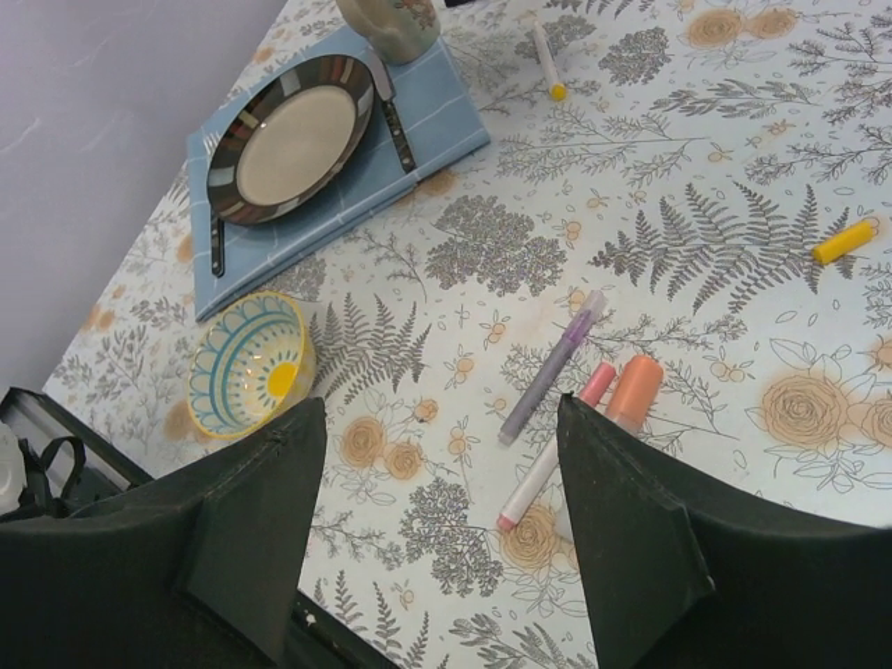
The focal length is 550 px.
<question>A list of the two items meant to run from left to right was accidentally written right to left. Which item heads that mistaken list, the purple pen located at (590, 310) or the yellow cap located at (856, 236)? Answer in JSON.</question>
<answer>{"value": "the yellow cap"}</answer>
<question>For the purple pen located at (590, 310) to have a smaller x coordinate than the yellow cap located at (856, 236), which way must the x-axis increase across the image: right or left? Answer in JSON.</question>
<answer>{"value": "right"}</answer>
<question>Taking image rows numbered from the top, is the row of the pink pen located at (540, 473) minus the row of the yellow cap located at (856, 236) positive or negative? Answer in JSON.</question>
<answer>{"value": "positive"}</answer>
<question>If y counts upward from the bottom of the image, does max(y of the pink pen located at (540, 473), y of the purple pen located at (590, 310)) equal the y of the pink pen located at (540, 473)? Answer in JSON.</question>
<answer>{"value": "no"}</answer>
